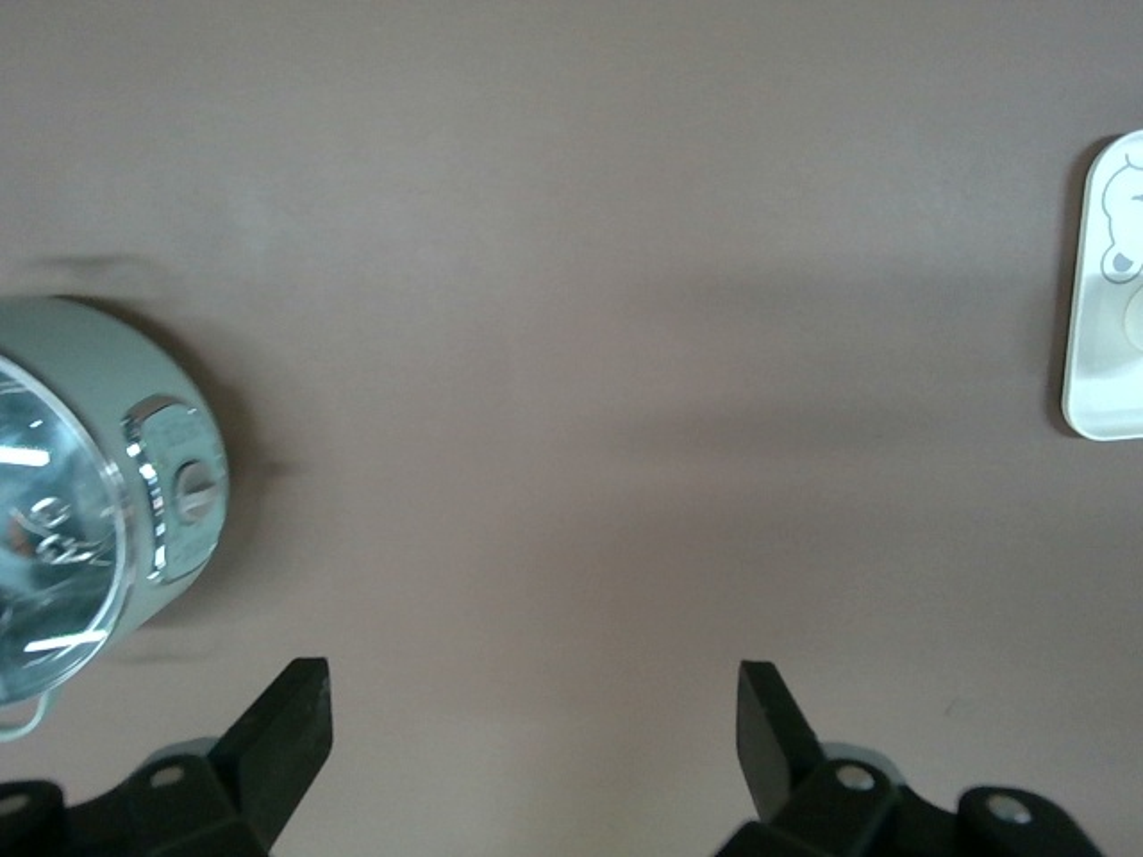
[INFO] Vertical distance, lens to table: 51.3 centimetres
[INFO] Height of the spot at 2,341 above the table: 12.2 centimetres
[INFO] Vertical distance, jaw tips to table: 36.8 centimetres
